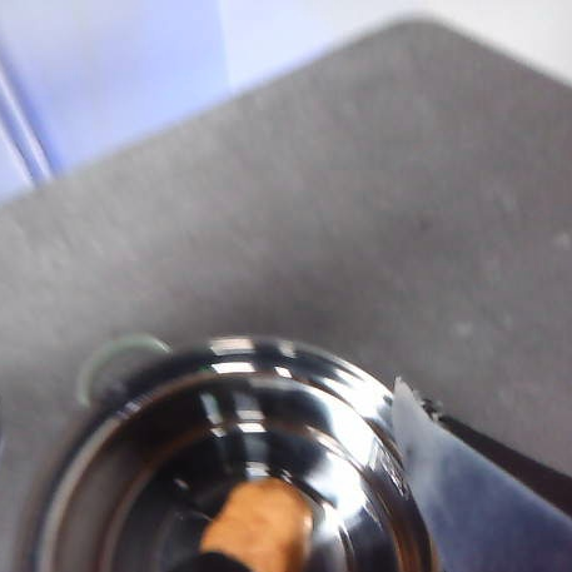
The gap between the jaw tips and the potato at x=258, y=527 is about 22.6 cm.
